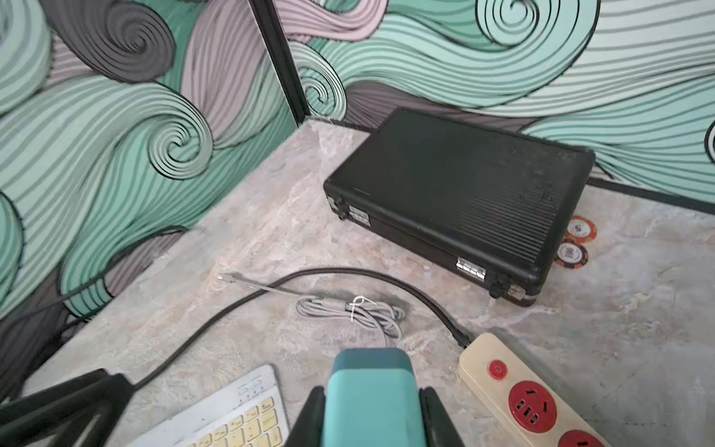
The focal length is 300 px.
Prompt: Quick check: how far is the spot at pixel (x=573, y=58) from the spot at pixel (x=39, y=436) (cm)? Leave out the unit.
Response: 56.2

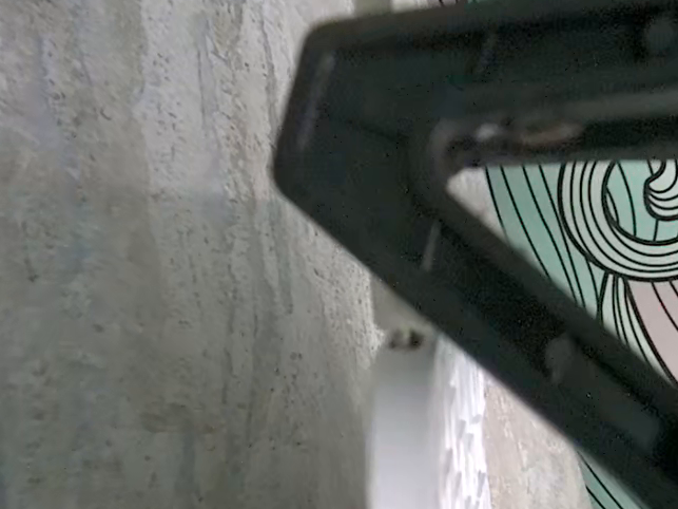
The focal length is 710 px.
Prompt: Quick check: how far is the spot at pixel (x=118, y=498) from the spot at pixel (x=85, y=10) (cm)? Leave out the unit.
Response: 10.7

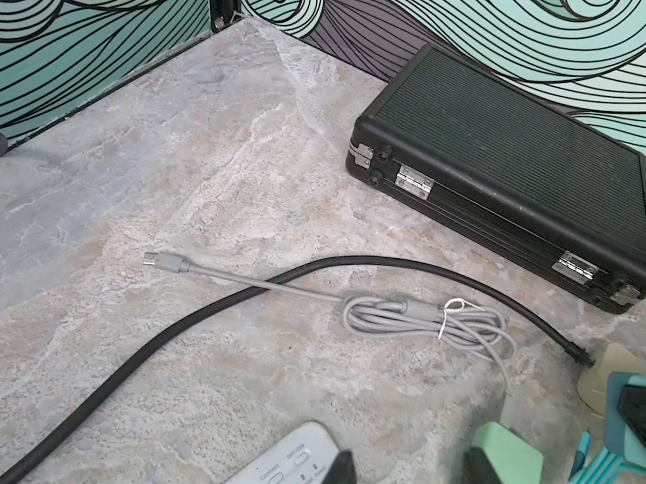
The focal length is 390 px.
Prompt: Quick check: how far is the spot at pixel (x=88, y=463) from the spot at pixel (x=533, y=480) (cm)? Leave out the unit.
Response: 24.1

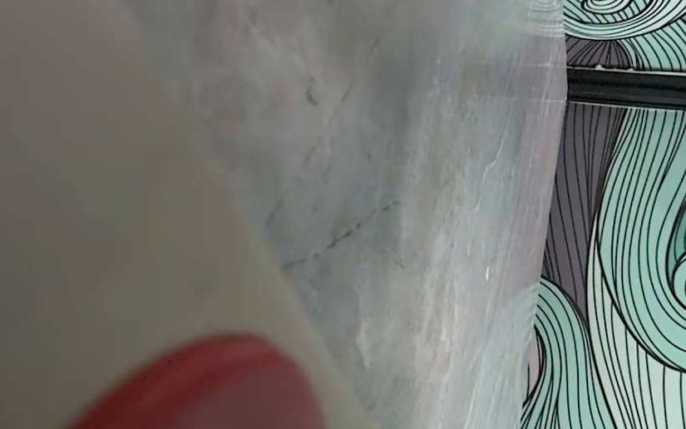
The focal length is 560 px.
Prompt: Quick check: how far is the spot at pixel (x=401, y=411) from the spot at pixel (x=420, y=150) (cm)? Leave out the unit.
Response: 8.1

